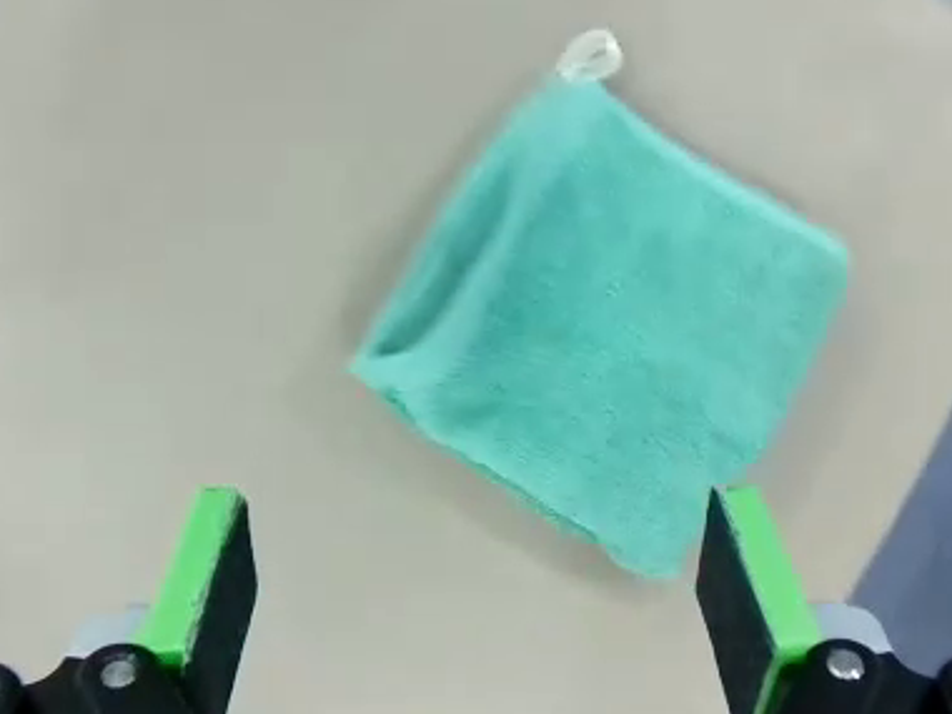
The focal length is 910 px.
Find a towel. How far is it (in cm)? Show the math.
Location: (605, 319)
Edge pixels: (441, 211), (772, 432)
Size in the image = sqrt((772 - 441)**2 + (432 - 211)**2) = 398 px
Real size ~ 17.7 cm
Depth = focal length * real size / size in the image = 910 * 17.7 / 398 = 40.5 cm
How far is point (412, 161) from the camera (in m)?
0.42
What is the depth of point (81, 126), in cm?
42.1
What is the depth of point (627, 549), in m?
0.39
